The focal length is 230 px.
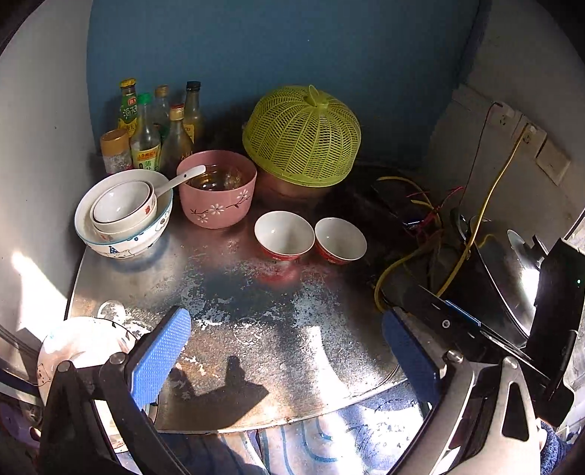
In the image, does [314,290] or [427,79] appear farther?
[427,79]

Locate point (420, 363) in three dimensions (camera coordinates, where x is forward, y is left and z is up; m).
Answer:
(0.070, -0.051, -0.049)

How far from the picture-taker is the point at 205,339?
0.972ft

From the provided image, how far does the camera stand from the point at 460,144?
1.816ft

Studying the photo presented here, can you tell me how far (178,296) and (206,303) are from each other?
50 millimetres

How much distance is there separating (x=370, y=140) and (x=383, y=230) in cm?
33.5

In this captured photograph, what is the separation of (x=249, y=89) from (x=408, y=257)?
1.653 ft

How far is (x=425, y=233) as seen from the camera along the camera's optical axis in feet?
1.420

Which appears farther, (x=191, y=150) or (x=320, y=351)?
(x=191, y=150)

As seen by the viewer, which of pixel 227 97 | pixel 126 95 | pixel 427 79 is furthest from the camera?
pixel 427 79

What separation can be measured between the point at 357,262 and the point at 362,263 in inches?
0.50

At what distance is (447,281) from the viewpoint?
0.323 m

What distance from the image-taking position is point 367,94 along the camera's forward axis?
526 millimetres

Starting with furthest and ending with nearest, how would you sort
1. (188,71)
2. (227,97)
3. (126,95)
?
(227,97)
(188,71)
(126,95)

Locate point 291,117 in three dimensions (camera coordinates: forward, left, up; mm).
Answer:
(348, 1, 202)

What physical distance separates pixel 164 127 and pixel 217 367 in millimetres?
453

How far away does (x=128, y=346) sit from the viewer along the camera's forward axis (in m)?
0.220

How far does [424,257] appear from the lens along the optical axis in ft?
1.678

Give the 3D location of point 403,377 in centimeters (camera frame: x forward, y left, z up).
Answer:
(31.0, -19.3, -24.0)

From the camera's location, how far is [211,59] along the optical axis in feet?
1.216

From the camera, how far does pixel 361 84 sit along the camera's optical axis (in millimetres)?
499

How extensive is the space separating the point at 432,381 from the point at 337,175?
413 mm

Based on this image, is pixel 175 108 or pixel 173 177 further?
pixel 173 177
